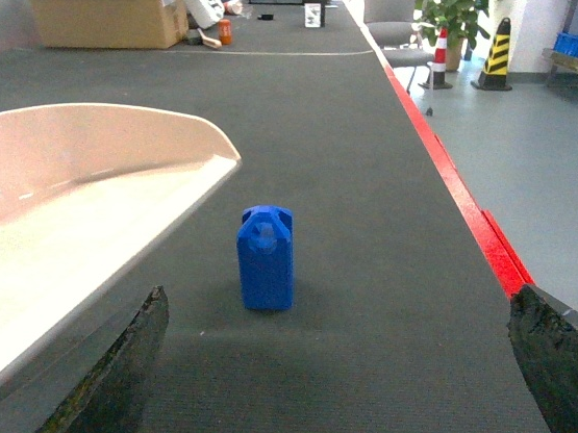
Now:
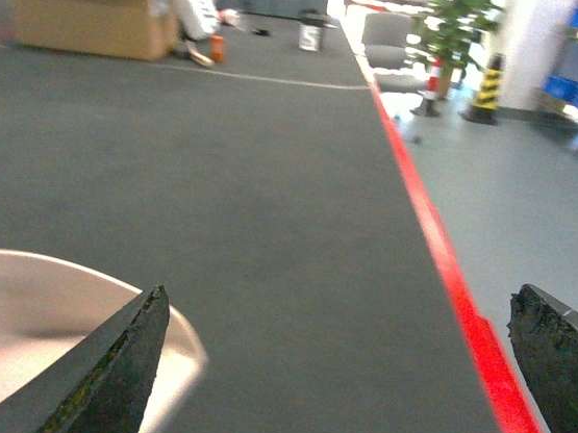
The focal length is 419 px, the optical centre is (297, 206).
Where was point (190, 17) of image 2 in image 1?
[197, 7]
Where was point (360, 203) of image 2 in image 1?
[369, 138]
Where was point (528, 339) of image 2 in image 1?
on the gripper
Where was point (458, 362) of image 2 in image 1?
[462, 239]
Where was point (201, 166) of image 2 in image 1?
[221, 122]
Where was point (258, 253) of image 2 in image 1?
[280, 178]
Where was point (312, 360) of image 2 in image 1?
[333, 244]
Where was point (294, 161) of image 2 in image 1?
[305, 113]
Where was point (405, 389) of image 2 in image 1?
[415, 258]
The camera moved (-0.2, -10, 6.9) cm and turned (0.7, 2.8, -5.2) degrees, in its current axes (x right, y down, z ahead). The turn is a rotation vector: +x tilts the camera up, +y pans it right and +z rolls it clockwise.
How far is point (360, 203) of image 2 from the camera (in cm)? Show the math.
In image 1: (369, 138)
Lens distortion: small
With the camera's turn undone = (369, 138) rotated by (-0.7, -2.8, 5.2) degrees = (354, 150)
Disparity in y = 150 - 203 = -53 px
Pixels from centre = 150 - 206 = -56 px
Depth = (focal length * move down - pixels from centre * move ahead) / disparity = (419 * (-10) - (-56) * 6.9) / (-53) = (-4190 - (-386.4)) / (-53) = -3803.6 / (-53) = 71.8 cm
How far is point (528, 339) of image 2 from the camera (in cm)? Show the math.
In image 1: it moves with the camera, so can't triangulate
Estimated depth: about 8.8 cm
